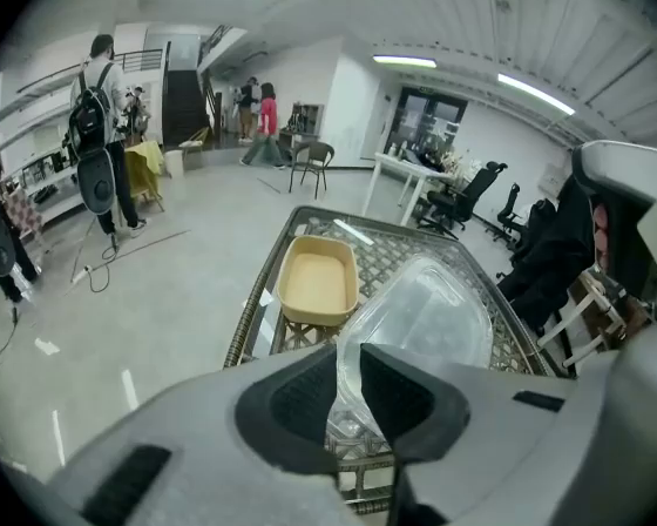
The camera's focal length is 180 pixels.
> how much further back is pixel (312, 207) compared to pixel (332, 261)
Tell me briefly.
That's about 17.9 centimeters.
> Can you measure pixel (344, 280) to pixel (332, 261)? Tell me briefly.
approx 5.2 centimeters
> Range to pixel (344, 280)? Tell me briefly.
Its depth is about 31.2 centimeters.
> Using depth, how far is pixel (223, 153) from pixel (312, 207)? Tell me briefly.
364.1 centimeters or so.
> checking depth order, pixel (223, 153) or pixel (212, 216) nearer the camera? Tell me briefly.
Pixel (212, 216) is nearer.
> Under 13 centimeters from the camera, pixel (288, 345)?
no
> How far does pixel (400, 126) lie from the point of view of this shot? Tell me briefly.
That's 389.2 centimeters.
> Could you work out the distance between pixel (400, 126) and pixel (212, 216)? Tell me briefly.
I get 508.2 centimeters.
